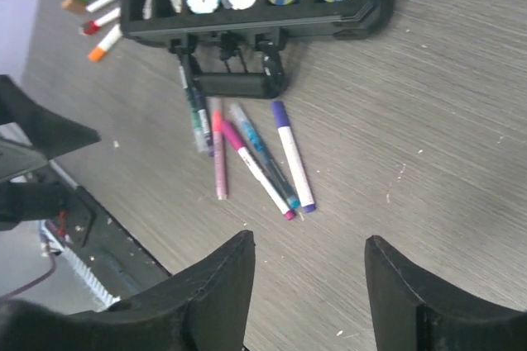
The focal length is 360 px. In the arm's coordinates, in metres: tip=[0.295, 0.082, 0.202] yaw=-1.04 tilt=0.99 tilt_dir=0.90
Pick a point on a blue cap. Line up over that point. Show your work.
Blue cap: pixel (277, 106)
Spot straight below the gripper: (415, 224)
Offset right in the image ~ -0.140 m
Offset up in the image ~ 0.121 m
Image right, in the arm's axes = (cos(yaw), sin(yaw)) = (cos(-1.04), sin(-1.04)) = (0.506, -0.862)
Image up, in the arm's axes = (-sin(yaw), cos(yaw)) = (0.862, 0.506)
Move = offset right * image right + offset up * image up = -0.140 * (0.506, -0.862) + 0.121 * (0.862, 0.506) = (0.033, 0.182) m
New position = tip + move = (0.295, 0.082) + (0.033, 0.182) = (0.328, 0.264) m
Length of the move = sqrt(0.033**2 + 0.182**2) = 0.185 m
Already lined up (within 0.02 m)? 0.185 >= 0.02, so no
